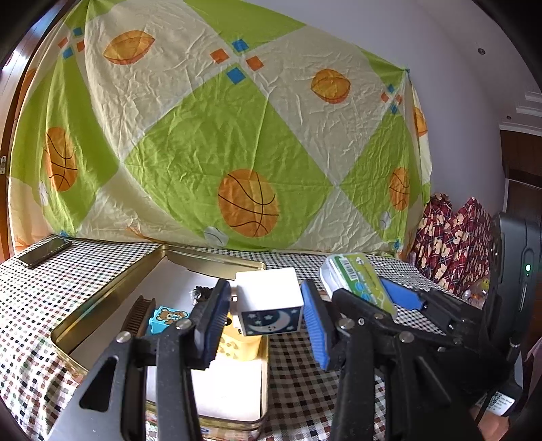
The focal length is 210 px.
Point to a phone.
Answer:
(44, 253)

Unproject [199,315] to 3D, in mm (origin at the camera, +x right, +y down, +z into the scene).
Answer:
(-30, 38, 85)

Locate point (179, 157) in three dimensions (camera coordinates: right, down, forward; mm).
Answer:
(-185, -161, 403)

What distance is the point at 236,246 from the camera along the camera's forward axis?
52.6cm

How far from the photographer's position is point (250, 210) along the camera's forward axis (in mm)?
485

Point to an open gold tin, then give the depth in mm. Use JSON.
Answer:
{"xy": [101, 305], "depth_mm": 175}

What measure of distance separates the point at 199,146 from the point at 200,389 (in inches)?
17.03

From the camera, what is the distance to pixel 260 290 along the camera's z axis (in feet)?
0.386

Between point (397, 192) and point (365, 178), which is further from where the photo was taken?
point (397, 192)

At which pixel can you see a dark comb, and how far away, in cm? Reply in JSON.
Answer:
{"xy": [137, 315], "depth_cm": 19.6}

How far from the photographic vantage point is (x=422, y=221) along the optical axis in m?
0.733

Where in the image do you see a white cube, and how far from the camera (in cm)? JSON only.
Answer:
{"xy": [271, 295], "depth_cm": 11.5}

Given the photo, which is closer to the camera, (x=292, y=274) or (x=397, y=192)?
(x=292, y=274)

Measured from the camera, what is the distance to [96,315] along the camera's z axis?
0.164 meters

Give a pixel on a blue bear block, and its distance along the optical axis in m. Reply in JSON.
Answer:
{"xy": [166, 319], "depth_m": 0.188}

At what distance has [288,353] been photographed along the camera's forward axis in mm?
218

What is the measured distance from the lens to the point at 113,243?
41.5cm

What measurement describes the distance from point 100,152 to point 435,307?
0.628 m

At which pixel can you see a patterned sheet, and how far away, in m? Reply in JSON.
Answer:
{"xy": [220, 135], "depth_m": 0.415}

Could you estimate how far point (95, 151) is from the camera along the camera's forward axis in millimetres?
337

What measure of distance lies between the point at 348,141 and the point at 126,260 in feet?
2.089

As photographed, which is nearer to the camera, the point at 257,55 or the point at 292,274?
the point at 292,274

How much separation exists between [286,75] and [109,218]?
0.566m
